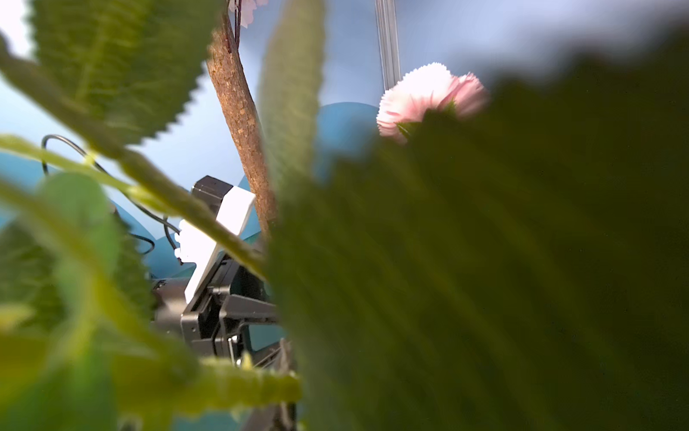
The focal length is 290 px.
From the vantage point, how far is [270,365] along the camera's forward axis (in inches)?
9.07

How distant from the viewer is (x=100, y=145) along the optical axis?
8.0 cm

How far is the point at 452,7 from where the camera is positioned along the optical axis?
600 millimetres

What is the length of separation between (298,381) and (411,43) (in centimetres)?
80.0

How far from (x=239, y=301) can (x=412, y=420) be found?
0.19 metres

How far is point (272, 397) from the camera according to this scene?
0.08 m

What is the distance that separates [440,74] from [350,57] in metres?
0.62

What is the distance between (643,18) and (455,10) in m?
0.30

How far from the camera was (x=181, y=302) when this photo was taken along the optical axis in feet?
0.78

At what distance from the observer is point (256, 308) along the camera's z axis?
22.3 cm

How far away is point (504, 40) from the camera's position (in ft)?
1.79

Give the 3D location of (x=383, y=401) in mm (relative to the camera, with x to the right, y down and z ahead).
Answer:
(10, 43, 75)

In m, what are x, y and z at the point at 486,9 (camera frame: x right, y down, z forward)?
(0.266, -0.361, 0.549)

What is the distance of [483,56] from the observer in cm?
58.8

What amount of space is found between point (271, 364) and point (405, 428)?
0.624 feet

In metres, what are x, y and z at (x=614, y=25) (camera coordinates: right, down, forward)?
(0.376, -0.248, 0.421)

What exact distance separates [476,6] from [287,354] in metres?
0.68

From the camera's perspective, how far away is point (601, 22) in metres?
0.43
